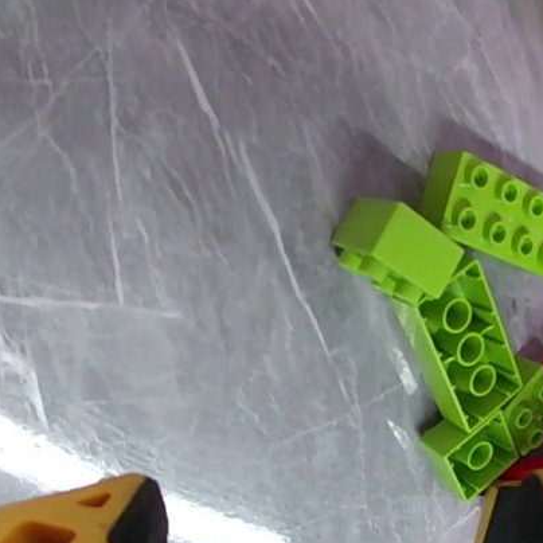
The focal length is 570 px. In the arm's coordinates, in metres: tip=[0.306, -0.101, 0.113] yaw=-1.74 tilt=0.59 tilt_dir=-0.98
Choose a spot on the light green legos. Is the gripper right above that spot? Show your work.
Light green legos: at (469, 339)
Spot straight below the gripper: (212, 340)
Gap right in the image ≈ 0.095 m
Gap up in the image ≈ -0.007 m
Image right, in the arm's axes = (cos(yaw), sin(yaw)) = (cos(-1.74), sin(-1.74)) = (-0.168, -0.986)
Image up, in the arm's axes = (-sin(yaw), cos(yaw)) = (0.986, -0.168)
Move = gap right × image right + gap up × image up = 0.095 × (-0.168, -0.986) + (-0.007) × (0.986, -0.168) = (-0.023, -0.092) m
Target = tip + move = (0.306, -0.101) + (-0.023, -0.092) = (0.283, -0.193) m
Length of the move = √((-0.023)² + (-0.092)²) = 0.095 m
Lined up (within 0.02 m)? 0.095 ≥ 0.02, so no
